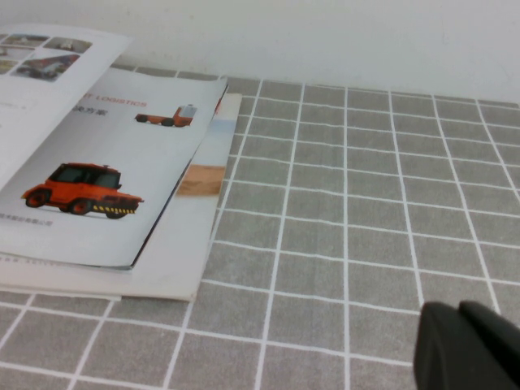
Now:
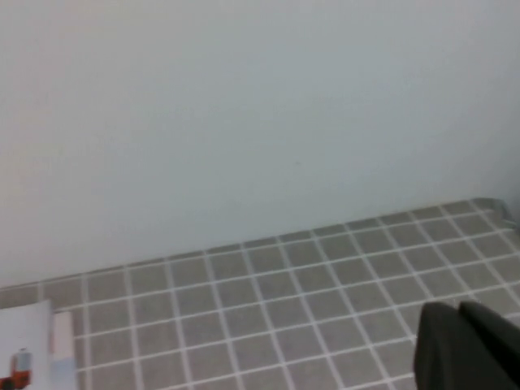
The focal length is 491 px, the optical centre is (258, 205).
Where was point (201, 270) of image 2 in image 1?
[381, 102]
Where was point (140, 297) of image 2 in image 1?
[311, 105]
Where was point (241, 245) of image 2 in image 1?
[432, 96]
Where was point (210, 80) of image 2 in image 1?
out of view
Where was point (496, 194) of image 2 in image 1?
out of view
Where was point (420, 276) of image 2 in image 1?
out of view
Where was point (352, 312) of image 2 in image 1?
out of view
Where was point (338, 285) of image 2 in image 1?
out of view
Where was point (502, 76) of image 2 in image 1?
out of view
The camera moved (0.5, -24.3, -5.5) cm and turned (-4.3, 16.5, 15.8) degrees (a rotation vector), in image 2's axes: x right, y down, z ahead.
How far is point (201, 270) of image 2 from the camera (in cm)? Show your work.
Match in image 1: (381, 102)
Lens distortion: small
Without the rotation = (381, 102) rotated by (4.3, -16.5, -15.8) degrees = (202, 55)
Parallax in y = 55 - 270 = -215 px
Pixels from centre = 55 - 205 = -150 px
Depth = (focal length * move down - pixels from centre * move ahead) / parallax = (491 * (-24.3) - (-150) * (-5.5)) / (-215) = (-11931.3 - 825) / (-215) = -12756.3 / (-215) = 59.3 cm
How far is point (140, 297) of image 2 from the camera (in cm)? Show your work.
Match in image 1: (311, 105)
Lens distortion: small
Without the rotation = (311, 105) rotated by (4.3, -16.5, -15.8) degrees = (134, 73)
Parallax in y = 73 - 297 = -224 px
Pixels from centre = 73 - 205 = -132 px
Depth = (focal length * move down - pixels from centre * move ahead) / parallax = (491 * (-24.3) - (-132) * (-5.5)) / (-224) = (-11931.3 - 726) / (-224) = -12657.3 / (-224) = 56.5 cm
